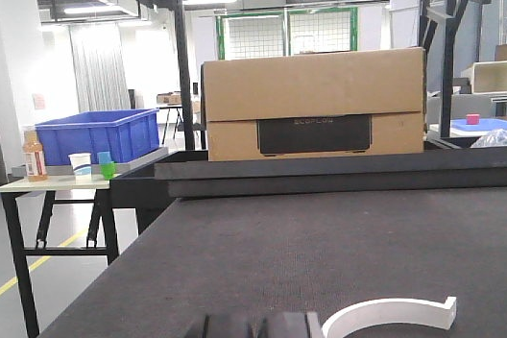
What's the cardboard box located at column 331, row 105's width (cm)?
My estimate is 21.1 cm.
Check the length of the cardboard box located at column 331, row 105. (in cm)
About 45.6 cm.
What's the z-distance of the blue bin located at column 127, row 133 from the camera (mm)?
It's 1671 mm away.
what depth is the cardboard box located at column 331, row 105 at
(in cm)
Roughly 99.2 cm.
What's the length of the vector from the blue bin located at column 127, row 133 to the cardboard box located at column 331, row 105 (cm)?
My estimate is 90.5 cm.
